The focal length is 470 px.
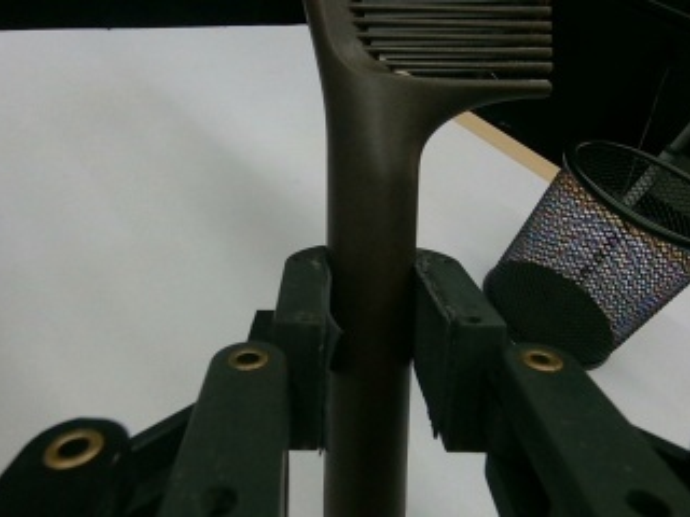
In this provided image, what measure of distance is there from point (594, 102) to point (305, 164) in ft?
5.198

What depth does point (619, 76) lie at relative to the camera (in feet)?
4.976

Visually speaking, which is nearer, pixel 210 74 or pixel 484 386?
pixel 484 386

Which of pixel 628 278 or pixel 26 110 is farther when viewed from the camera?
pixel 26 110

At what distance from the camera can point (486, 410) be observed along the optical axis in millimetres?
73

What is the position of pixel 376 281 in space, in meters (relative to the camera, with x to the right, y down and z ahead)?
(0.005, 0.004, 0.083)

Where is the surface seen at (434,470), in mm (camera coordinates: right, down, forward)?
(38, 90, 200)

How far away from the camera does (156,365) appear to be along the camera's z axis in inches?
7.80

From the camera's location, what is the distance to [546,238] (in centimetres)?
24.1

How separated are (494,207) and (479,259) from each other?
2.98 inches

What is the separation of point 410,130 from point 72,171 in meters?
0.258

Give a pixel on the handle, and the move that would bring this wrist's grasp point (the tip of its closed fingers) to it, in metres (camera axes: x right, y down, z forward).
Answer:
(369,216), offset (-0.001, -0.014, -0.032)

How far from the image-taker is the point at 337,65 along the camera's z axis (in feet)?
0.261

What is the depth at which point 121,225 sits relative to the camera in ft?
0.823

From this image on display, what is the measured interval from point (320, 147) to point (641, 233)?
0.233m

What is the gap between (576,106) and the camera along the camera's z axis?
5.380ft

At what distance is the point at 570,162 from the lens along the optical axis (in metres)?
0.229

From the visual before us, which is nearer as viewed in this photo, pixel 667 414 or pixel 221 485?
pixel 221 485
